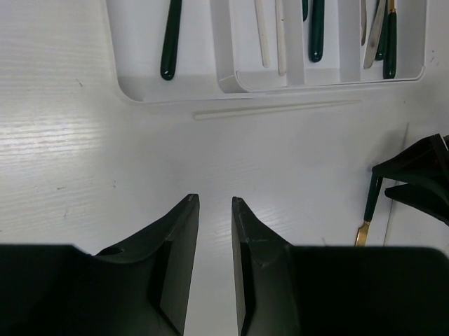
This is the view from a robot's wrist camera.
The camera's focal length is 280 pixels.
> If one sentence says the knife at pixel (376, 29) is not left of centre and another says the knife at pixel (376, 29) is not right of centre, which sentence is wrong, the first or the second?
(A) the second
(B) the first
A
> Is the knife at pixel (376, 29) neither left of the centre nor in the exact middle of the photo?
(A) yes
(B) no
A
